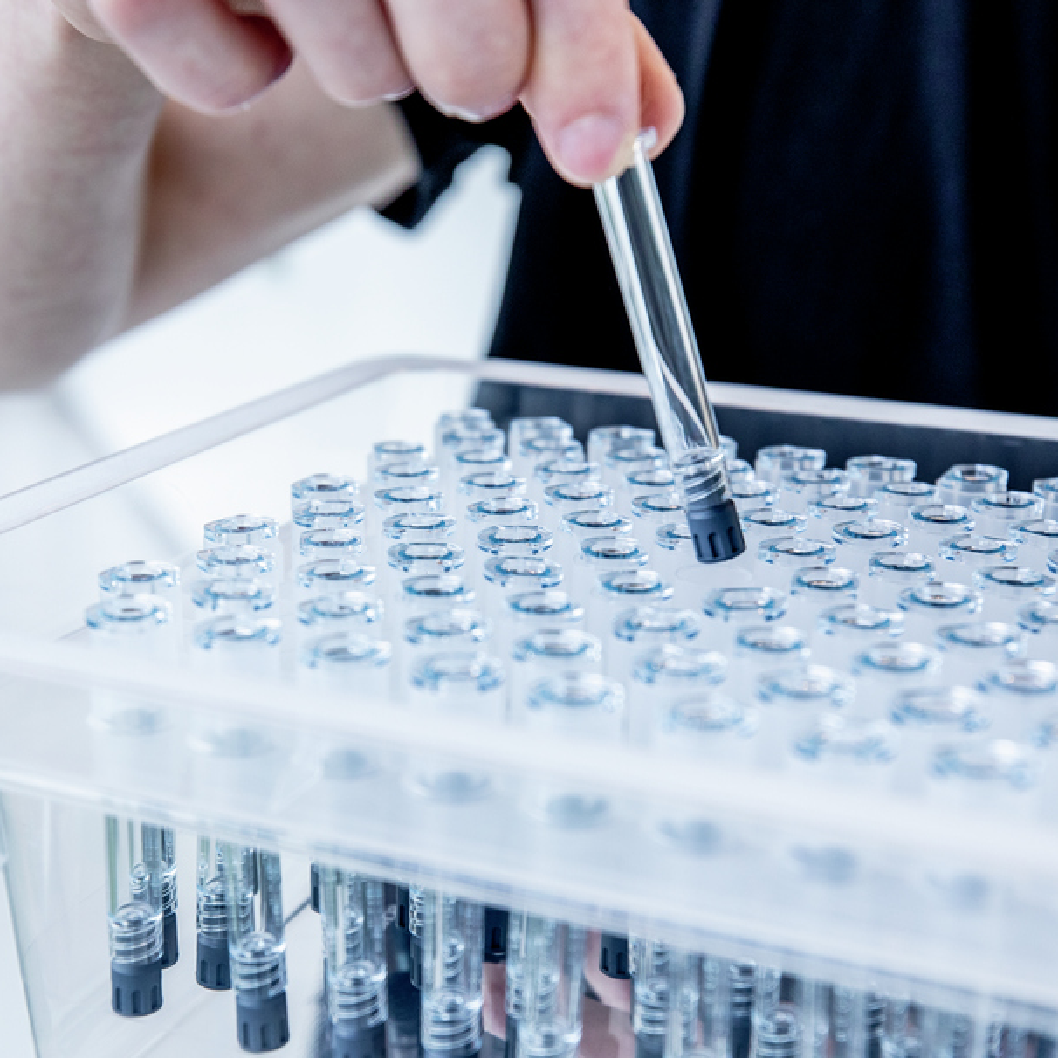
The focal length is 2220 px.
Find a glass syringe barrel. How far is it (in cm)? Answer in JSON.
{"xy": [669, 351], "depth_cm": 33.2}
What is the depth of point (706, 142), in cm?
46.0
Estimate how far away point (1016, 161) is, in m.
0.449
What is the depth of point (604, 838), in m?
0.267
